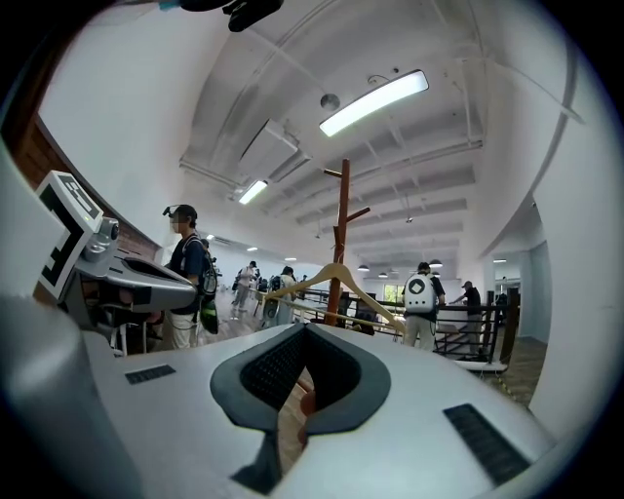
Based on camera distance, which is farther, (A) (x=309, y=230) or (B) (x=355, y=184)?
(A) (x=309, y=230)

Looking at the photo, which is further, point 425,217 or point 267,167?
point 425,217

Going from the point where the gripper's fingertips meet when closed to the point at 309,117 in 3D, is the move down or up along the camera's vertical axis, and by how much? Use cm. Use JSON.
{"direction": "up", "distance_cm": 179.0}

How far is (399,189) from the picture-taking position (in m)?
3.003

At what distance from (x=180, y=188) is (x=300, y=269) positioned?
4.415 metres

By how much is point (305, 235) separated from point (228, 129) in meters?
4.078

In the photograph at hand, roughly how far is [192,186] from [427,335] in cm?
510.6

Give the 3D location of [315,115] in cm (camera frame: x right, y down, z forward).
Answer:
(5.3, -173.5, 151.6)

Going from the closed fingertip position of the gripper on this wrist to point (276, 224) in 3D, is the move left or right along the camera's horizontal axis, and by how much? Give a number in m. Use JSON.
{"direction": "left", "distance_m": 1.147}

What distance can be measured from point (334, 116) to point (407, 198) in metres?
2.860

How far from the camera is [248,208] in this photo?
4.092 metres

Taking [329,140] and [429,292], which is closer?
[429,292]

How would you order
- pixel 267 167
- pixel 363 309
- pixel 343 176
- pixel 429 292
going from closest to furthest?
1. pixel 343 176
2. pixel 429 292
3. pixel 267 167
4. pixel 363 309

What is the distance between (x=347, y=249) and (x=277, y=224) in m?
2.641

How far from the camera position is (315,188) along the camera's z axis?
325.3cm

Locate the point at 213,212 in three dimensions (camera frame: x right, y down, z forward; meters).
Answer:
(-2.646, -0.984, 3.483)

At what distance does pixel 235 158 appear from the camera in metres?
2.297

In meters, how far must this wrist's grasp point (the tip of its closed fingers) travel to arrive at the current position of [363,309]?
2.893

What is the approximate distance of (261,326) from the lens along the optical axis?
3.139m

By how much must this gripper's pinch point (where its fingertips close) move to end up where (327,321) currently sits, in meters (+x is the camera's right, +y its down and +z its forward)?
(0.054, 0.159, 0.301)

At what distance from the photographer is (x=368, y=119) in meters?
1.602

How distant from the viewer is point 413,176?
256.7cm

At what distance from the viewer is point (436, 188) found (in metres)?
2.564

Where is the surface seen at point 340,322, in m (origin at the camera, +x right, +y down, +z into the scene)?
(0.596, 1.475, 2.777)

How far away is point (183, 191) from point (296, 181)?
283.9cm

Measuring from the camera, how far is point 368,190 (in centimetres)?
332.1

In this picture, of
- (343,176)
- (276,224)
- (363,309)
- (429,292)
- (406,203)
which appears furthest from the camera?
(276,224)
